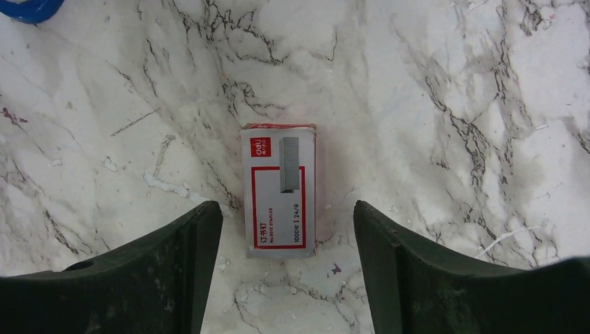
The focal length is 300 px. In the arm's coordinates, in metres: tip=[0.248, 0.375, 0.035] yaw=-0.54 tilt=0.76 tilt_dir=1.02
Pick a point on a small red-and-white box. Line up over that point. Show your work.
Small red-and-white box: at (277, 188)
Where the gripper would land: (286, 204)
Offset right in the picture ≈ -0.004 m
Offset up in the picture ≈ 0.008 m
Picture right, in the arm's axes = (cos(yaw), sin(yaw)) = (cos(-0.54), sin(-0.54)) = (0.858, -0.514)
Picture up, in the arm's axes = (-sin(yaw), cos(yaw)) = (0.514, 0.858)
Move = offset right · picture right + offset up · picture up = -0.004 · (0.858, -0.514) + 0.008 · (0.514, 0.858) = (0.001, 0.009) m
New position = tip + move = (0.248, 0.375) + (0.001, 0.009) = (0.249, 0.384) m
Length of the move = √(0.001² + 0.009²) = 0.009 m
Lined up before the move (within 0.02 m)? 0.009 < 0.02, so yes
